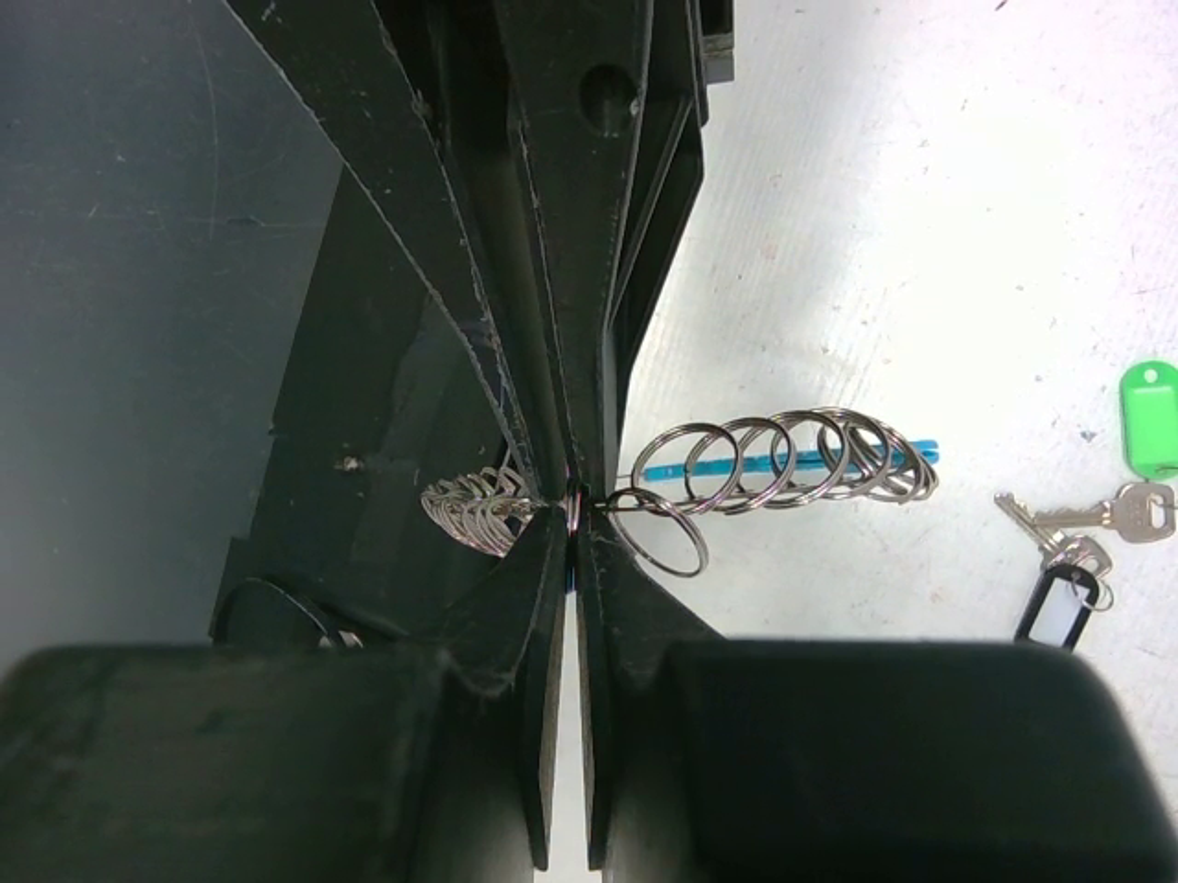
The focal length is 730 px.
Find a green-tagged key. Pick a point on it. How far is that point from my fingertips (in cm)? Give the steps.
Where the fingertips would meet: pixel (570, 530), depth: about 14.9 cm
Green-tagged key: pixel (1151, 381), depth: about 29.7 cm
Ahead = object depth - fingertip depth = 29.7 - 14.9 = 14.8 cm
Right of the fingertips: about 23.7 cm
Down from the fingertips: about -4.2 cm
Total distance = sqrt(ahead^2 + right^2 + down^2) = sqrt(14.8^2 + 23.7^2 + (-4.2)^2) = 28.3 cm
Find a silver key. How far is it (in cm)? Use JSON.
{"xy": [1143, 501], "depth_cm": 30.0}
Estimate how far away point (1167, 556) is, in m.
0.301
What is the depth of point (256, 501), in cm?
41.3
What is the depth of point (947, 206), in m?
0.313
